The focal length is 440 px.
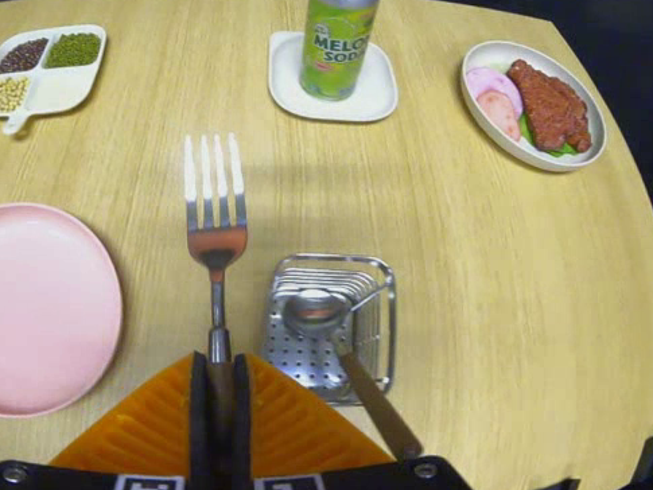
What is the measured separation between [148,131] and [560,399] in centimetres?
49.2

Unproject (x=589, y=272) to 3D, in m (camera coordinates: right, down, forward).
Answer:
(0.267, 0.043, 0.387)

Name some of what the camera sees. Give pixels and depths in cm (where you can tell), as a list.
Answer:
- fork [218,216]
- wire cutlery holder [330,322]
- table [506,311]: 36.2 cm
- pink plate [15,308]: 29.8 cm

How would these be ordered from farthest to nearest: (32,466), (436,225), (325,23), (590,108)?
(590,108) > (436,225) > (325,23) > (32,466)

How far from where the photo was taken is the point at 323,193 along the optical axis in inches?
15.36

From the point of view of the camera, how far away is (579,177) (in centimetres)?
43.4

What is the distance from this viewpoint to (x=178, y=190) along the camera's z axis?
37.3cm

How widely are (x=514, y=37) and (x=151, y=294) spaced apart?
59.3 cm

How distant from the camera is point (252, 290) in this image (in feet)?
1.135

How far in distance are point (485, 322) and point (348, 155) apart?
0.215 meters

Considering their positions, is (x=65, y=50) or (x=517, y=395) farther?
(x=65, y=50)

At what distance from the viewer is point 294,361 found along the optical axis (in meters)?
0.316

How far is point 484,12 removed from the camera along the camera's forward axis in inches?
21.41

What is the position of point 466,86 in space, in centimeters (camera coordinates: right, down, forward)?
(15.6, -18.1, 42.3)

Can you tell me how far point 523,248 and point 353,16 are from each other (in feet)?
0.914

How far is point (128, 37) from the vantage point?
0.448 metres

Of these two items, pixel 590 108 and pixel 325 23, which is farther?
pixel 590 108

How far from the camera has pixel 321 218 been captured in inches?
14.93
